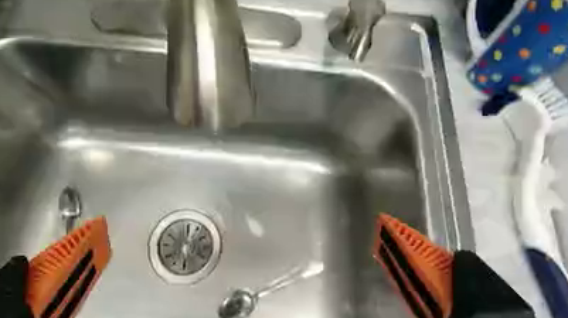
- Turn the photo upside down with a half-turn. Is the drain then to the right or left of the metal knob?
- right
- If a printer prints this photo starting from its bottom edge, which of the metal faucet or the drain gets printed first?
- the drain
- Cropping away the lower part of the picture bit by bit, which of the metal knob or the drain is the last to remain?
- the metal knob
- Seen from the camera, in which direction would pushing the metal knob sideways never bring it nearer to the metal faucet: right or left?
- right
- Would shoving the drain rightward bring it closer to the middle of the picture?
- yes
